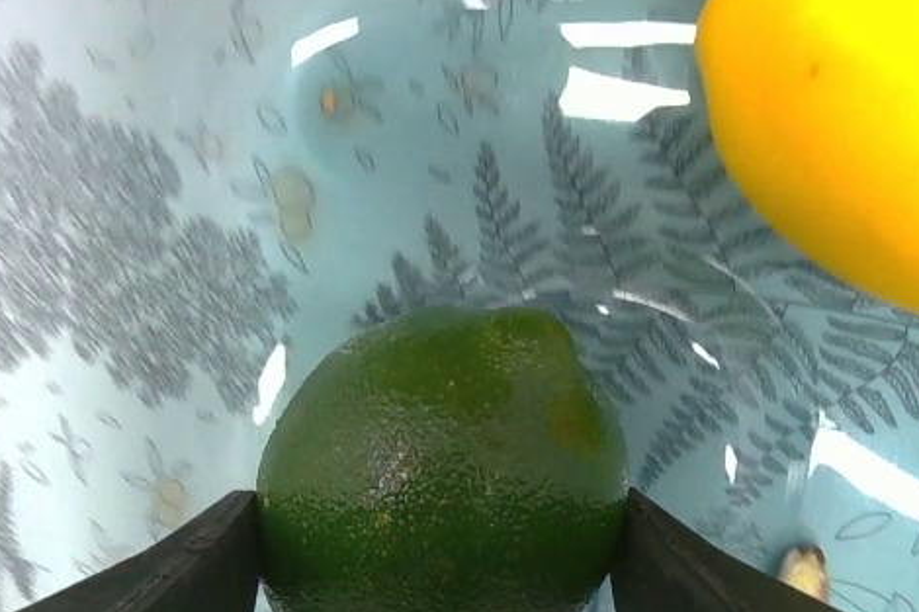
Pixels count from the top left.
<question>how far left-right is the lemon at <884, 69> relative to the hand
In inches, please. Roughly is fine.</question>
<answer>right by 2 in</answer>
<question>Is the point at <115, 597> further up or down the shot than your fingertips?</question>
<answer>down</answer>
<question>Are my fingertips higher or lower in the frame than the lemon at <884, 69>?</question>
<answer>lower</answer>
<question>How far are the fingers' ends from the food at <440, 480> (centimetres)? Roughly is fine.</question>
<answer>3 cm</answer>
